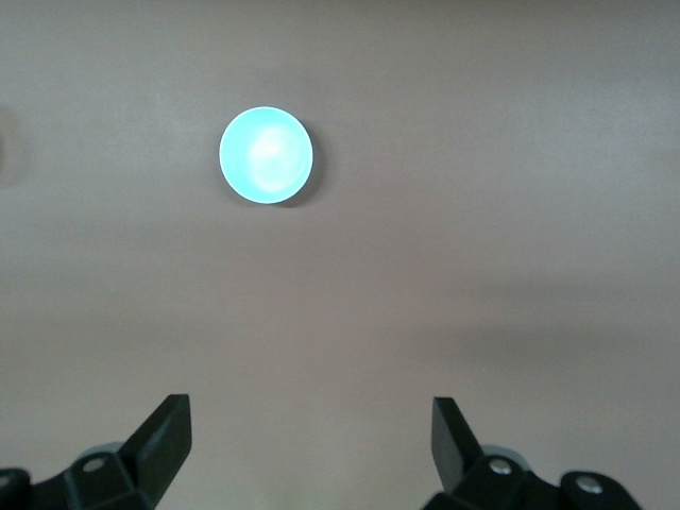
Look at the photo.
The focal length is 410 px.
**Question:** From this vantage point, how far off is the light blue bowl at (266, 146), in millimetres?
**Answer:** 551

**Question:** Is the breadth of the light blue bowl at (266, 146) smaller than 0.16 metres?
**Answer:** yes

